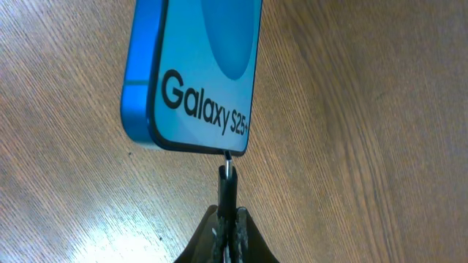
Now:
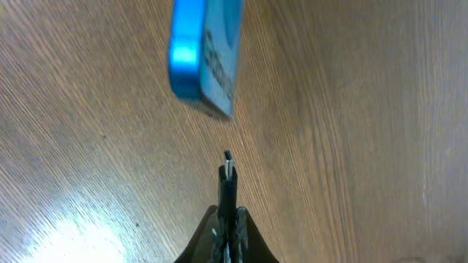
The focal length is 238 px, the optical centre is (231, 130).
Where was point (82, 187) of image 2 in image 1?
[111, 199]
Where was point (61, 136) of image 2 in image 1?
[93, 152]
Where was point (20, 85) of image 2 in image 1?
[61, 109]
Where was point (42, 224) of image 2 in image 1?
[78, 232]
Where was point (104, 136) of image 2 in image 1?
[130, 153]
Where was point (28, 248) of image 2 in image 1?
[66, 252]
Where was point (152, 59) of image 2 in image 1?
hidden
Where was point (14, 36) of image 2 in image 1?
[57, 67]
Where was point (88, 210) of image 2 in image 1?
[116, 221]
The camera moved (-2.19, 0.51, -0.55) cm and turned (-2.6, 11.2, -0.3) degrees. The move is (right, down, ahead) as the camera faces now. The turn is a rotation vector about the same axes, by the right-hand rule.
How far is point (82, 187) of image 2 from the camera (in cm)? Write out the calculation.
Same point in image 1: (111, 199)
Lens distortion: small
Without the rotation = (111, 199) rotated by (2.6, -11.2, 0.3) degrees = (47, 195)
Shift in x = 47 − 82 = -35 px
Pixels from centre = 47 − 231 = -184 px
Depth = (focal length × move right − pixels from centre × move ahead) ÷ shift = (238 × (-2.19) − (-184) × (-0.55)) ÷ (-35) = (-521.22 − 101.2) ÷ (-35) = -622.42 ÷ (-35) = 17.8 cm
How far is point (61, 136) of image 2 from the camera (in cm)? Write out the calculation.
Same point in image 1: (93, 152)
Lens distortion: small
Without the rotation = (93, 152) rotated by (2.6, -11.2, 0.3) degrees = (22, 143)
Shift in x = 22 − 61 = -39 px
Pixels from centre = 22 − 231 = -209 px
Depth = (focal length × move right − pixels from centre × move ahead) ÷ shift = (238 × (-2.19) − (-209) × (-0.55)) ÷ (-39) = (-521.22 − 114.95) ÷ (-39) = -636.17 ÷ (-39) = 16.3 cm
